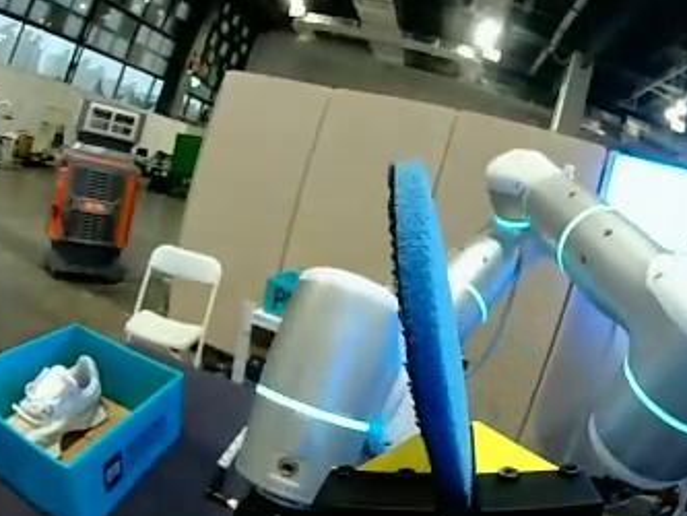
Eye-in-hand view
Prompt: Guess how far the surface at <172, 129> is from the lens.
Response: 666.5 cm from the camera.

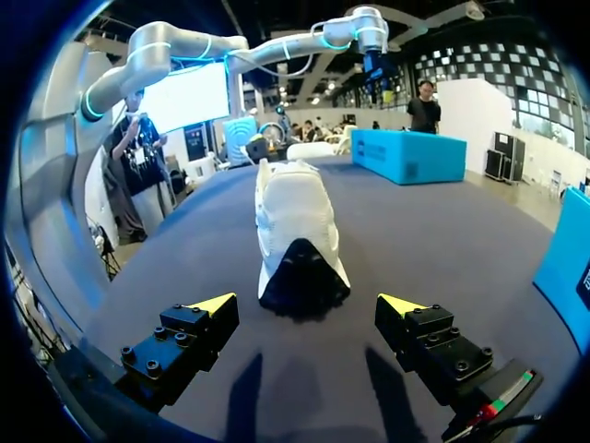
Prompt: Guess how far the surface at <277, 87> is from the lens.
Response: 559.3 cm from the camera.

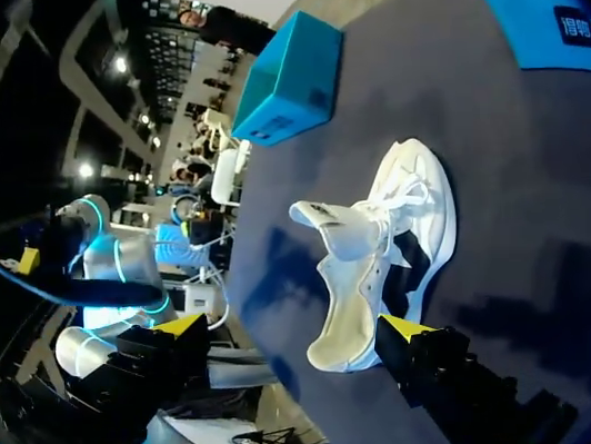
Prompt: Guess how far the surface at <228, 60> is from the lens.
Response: 567.1 cm from the camera.

